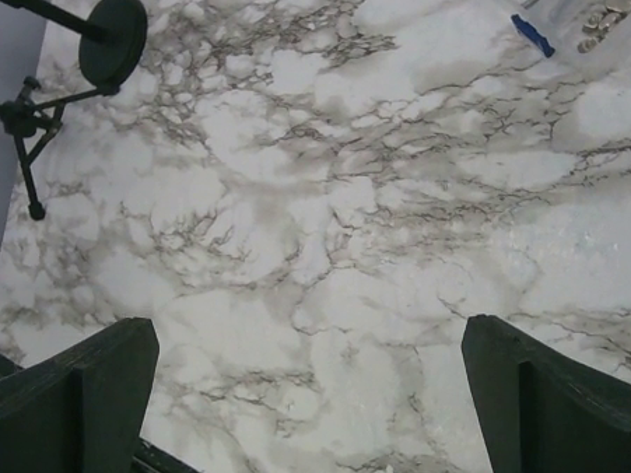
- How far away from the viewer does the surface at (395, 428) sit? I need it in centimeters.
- Approx. 37.6 cm.
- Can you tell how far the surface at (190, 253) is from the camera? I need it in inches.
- Approx. 20.5 in.
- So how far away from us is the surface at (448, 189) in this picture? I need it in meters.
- Approx. 0.378 m.
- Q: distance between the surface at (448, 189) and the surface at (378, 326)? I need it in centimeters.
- Approx. 10.9 cm.
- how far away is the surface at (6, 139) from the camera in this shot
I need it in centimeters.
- Approx. 76.3 cm.
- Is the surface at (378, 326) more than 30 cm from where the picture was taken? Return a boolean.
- True
